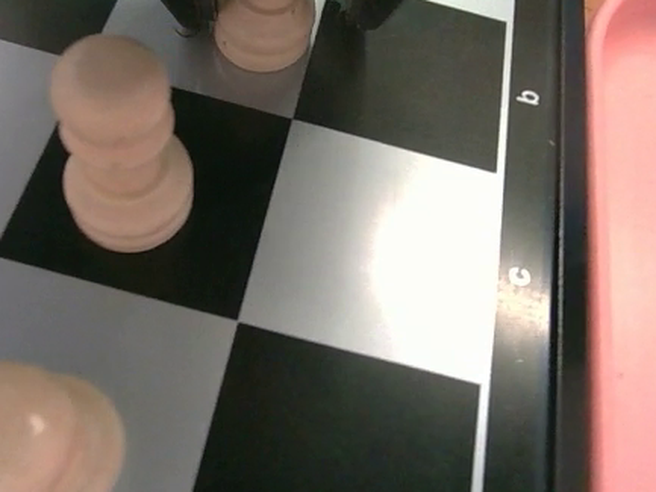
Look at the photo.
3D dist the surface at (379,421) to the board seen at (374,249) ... 2.2 centimeters.
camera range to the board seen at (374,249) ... 8.2 centimeters.
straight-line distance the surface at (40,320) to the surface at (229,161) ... 3.2 centimeters.
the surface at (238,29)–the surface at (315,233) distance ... 3.2 centimeters.
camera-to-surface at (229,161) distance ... 8.2 centimeters.
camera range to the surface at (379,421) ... 7.3 centimeters.
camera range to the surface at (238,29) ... 8.4 centimeters.
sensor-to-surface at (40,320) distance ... 6.9 centimeters.
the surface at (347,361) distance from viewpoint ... 7.5 centimeters.
